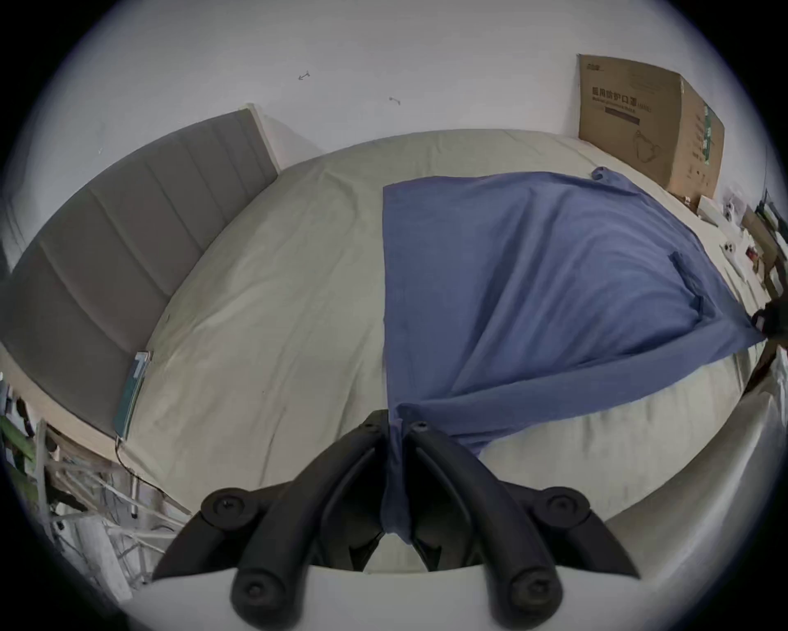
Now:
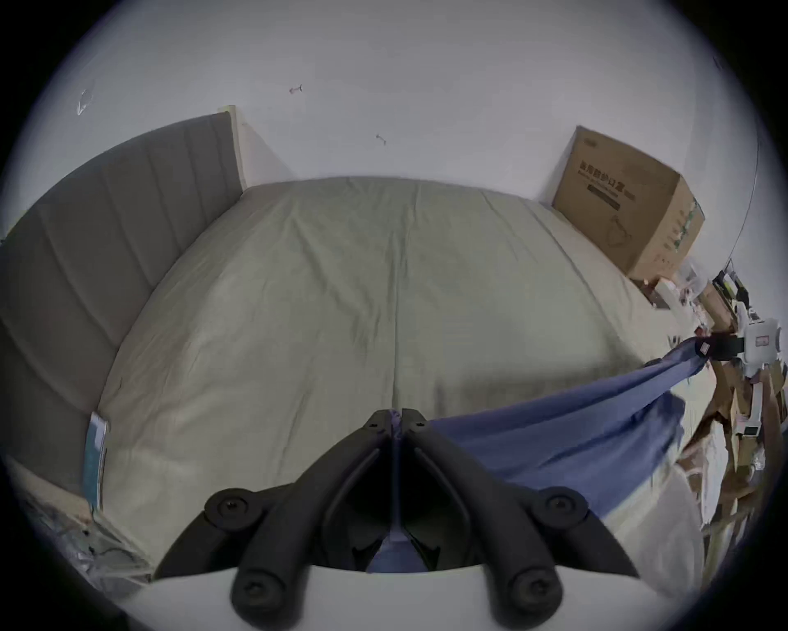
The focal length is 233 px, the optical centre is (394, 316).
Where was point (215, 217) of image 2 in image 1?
[253, 195]
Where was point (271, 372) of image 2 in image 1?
[306, 262]
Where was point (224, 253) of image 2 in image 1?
[264, 209]
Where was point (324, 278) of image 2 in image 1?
[356, 196]
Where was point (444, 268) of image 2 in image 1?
[470, 174]
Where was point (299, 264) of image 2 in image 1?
[333, 195]
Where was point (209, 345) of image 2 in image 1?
[250, 264]
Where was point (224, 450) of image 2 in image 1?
[251, 334]
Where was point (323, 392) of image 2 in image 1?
[356, 263]
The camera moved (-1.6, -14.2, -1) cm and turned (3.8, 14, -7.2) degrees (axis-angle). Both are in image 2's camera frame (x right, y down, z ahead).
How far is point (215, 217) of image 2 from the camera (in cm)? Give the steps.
Same point in image 1: (253, 195)
Lens distortion: too large to triangulate
Estimated depth ≈ 57.7 cm
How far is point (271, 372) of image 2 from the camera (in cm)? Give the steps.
Same point in image 1: (306, 262)
Lens distortion: too large to triangulate
Estimated depth ≈ 26.6 cm
